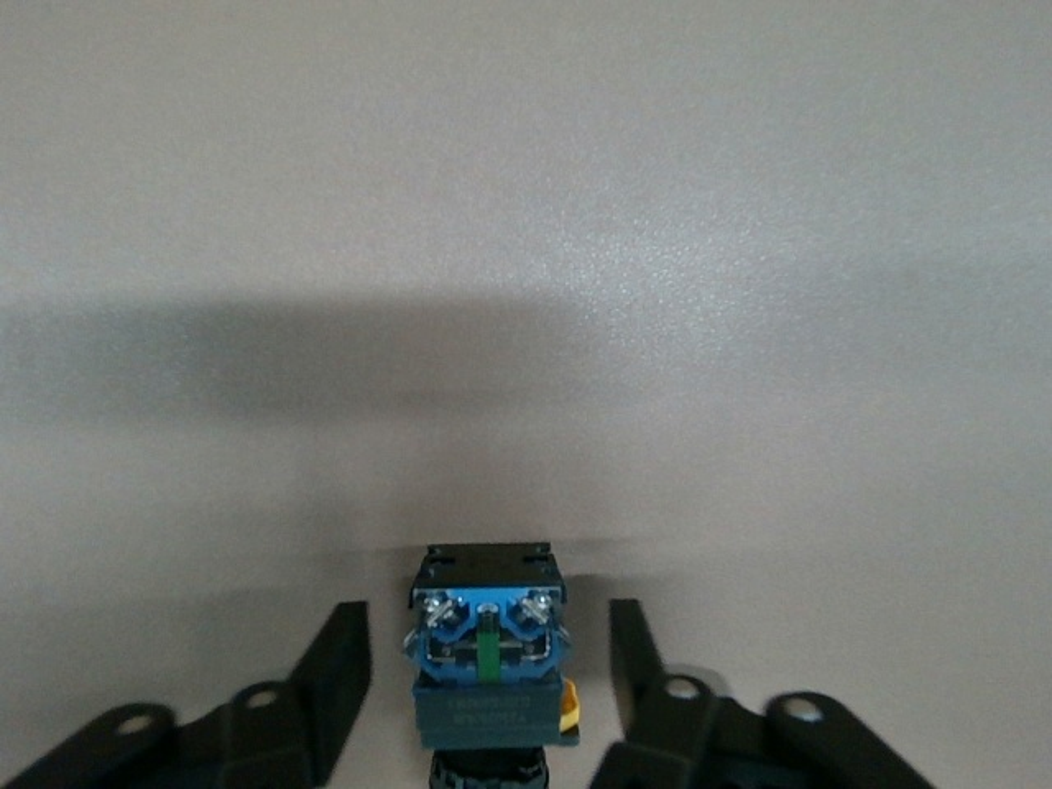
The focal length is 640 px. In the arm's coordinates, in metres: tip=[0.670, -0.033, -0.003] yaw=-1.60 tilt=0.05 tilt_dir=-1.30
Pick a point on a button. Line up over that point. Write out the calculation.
Button: pixel (489, 659)
Going straight down, the gripper lands at: (488, 628)
Offset right in the image ≈ 0.001 m
Offset up in the image ≈ 0.005 m (measured in the arm's xy plane; from this camera angle, the point appears below the landing spot)
Image right, in the arm's axes = (cos(yaw), sin(yaw)) = (cos(-1.60), sin(-1.60)) = (-0.029, -1.000)
Image up, in the arm's axes = (-sin(yaw), cos(yaw)) = (1.000, -0.029)
Move = offset right × image right + offset up × image up = 0.001 × (-0.029, -1.000) + 0.005 × (1.000, -0.029) = (0.005, -0.001) m
New position = tip + move = (0.670, -0.033) + (0.005, -0.001) = (0.675, -0.034) m
Distance to move = √(0.005² + (-0.001)²) = 0.005 m
Lined up already (within 0.02 m)? 0.005 < 0.02, so yes
